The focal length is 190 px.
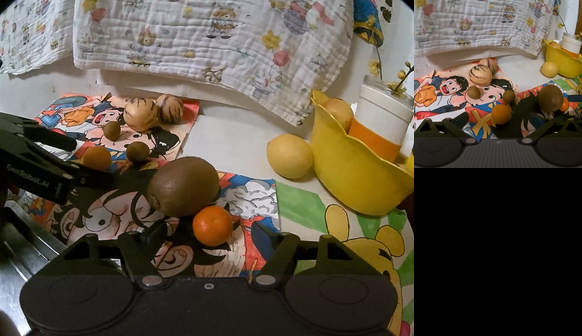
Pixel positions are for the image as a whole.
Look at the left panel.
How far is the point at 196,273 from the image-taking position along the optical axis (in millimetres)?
140

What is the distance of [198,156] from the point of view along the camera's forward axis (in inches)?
9.94

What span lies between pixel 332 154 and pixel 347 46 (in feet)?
0.62

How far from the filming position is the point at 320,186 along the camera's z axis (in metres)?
0.24

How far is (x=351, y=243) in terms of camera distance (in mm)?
170

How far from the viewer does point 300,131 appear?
0.32 metres

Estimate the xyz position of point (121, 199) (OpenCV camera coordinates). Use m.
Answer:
(-0.089, 0.021, 0.181)

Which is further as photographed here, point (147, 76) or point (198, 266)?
point (147, 76)

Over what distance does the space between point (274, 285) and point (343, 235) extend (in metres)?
0.19

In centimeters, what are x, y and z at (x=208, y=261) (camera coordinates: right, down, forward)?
(-0.1, 6.9, 14.9)

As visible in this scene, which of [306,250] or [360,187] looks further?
[360,187]

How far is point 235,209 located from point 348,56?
0.31 meters

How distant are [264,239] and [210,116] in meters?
0.28

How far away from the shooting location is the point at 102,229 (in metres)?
0.15

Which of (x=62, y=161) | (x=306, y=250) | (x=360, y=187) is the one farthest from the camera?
(x=360, y=187)

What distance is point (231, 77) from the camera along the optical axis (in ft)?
0.88

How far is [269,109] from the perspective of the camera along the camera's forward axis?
289mm
